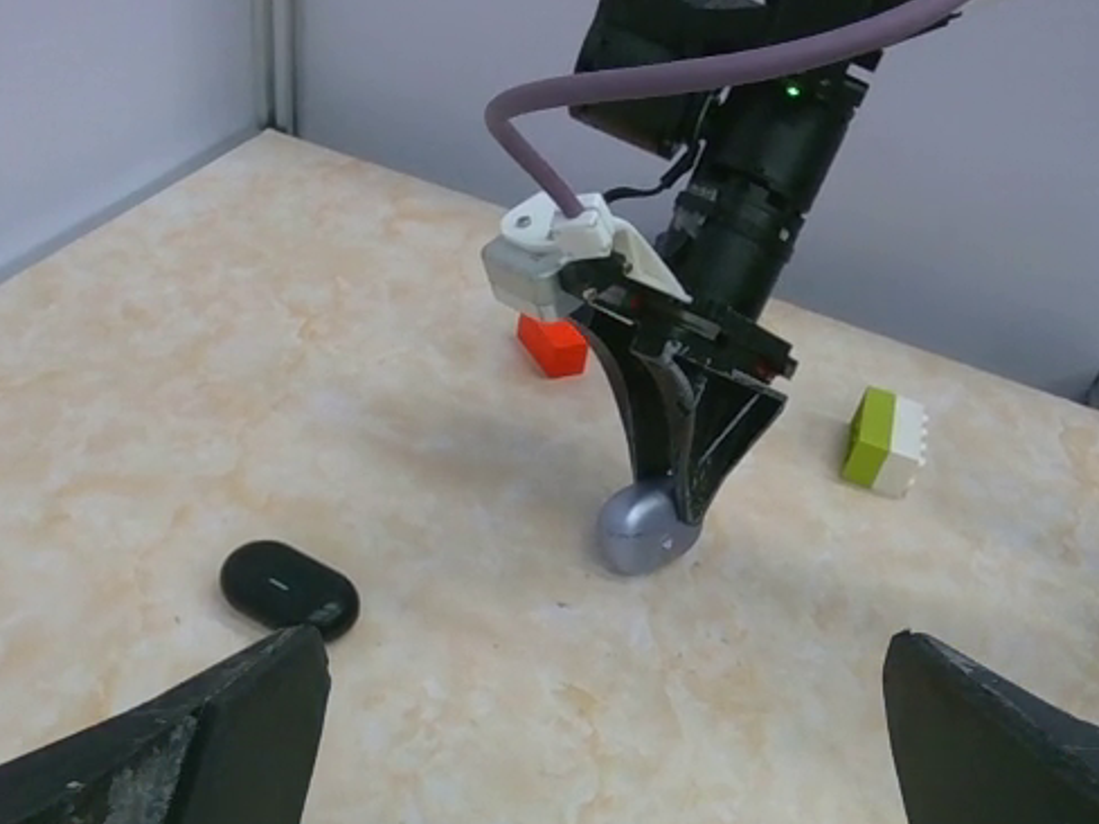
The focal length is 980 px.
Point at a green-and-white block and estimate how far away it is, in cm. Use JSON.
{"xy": [881, 464], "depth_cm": 59.4}
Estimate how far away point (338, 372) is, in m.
0.59
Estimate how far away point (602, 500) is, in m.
0.55
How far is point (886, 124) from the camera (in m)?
0.72
